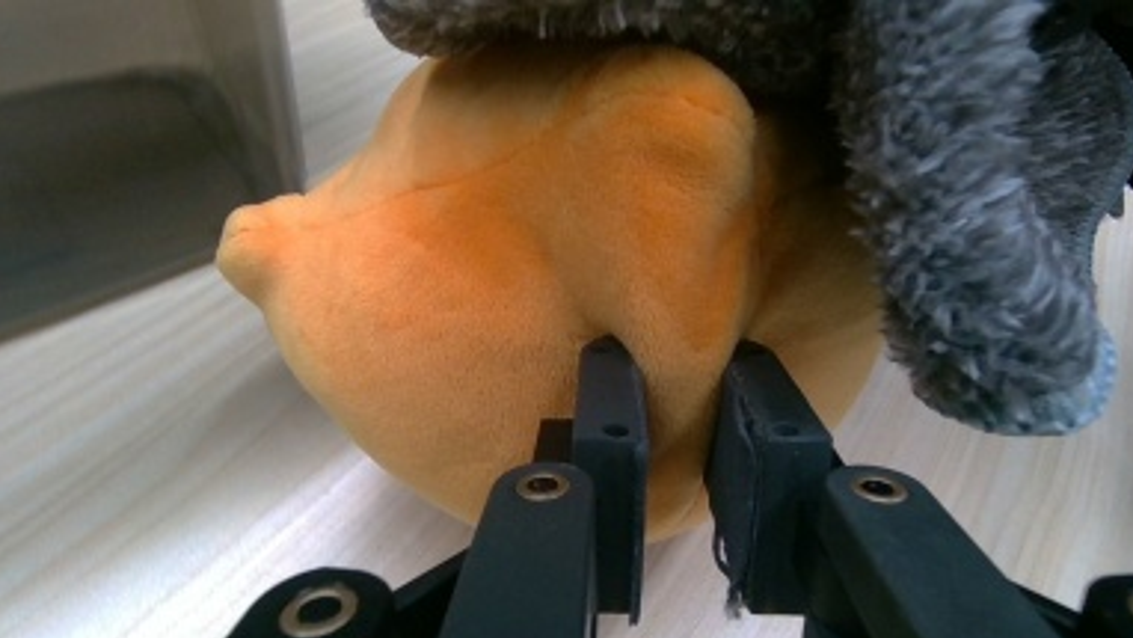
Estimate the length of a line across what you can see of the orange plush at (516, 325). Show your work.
Real span: about 9.9 cm
Endpoints: (359, 441), (801, 116)
Span in pixels = sqrt((801 - 359)^2 + (441 - 116)^2) = 549 px
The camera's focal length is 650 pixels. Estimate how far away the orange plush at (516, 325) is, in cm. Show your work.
Depth = focal length * real span / span in pixels = 650 * 9.9 / 549 = 11.7 cm
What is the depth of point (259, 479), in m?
0.18
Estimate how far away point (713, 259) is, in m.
0.09
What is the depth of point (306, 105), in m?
0.28
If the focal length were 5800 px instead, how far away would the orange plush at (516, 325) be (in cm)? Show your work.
Depth = focal length * real span / span in pixels = 5800 * 9.9 / 549 = 104.6 cm
